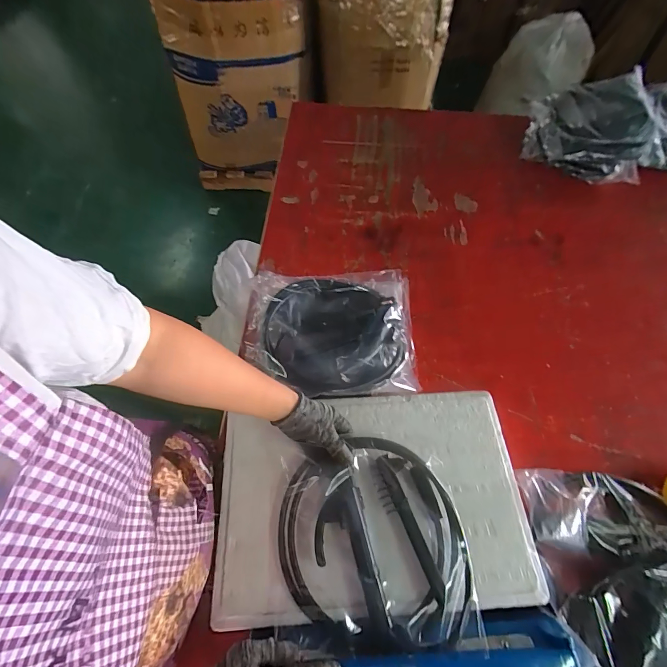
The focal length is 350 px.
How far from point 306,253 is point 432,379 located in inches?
16.10

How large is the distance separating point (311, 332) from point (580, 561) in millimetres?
518

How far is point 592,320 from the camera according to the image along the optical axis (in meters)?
0.733

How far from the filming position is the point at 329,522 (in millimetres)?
462

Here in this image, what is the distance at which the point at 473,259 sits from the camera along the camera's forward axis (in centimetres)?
81.6

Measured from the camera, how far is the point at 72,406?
7.68 inches

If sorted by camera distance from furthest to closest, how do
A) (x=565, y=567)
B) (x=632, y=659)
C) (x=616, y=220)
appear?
(x=616, y=220) → (x=565, y=567) → (x=632, y=659)

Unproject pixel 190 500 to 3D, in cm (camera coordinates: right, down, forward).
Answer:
(-16.6, 19.3, 40.7)

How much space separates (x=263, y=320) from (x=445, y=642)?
0.490 meters

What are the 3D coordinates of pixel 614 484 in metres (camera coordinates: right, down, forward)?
(0.453, 0.244, 0.566)

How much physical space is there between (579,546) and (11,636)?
23.86 inches

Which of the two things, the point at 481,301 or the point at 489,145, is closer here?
the point at 481,301

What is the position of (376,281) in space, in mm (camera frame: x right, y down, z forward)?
(84, -101, 678)

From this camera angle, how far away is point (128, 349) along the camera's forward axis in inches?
12.08

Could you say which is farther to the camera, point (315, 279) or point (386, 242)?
point (386, 242)

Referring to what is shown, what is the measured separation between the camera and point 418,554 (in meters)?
0.458

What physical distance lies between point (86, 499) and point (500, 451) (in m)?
0.532

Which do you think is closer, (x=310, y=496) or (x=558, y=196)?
(x=310, y=496)

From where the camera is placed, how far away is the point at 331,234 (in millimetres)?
853

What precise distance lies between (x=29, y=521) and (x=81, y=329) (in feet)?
0.426

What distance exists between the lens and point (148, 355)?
0.341m

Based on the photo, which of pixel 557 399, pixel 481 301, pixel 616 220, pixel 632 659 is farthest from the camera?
pixel 616 220

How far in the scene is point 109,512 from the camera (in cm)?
23.3
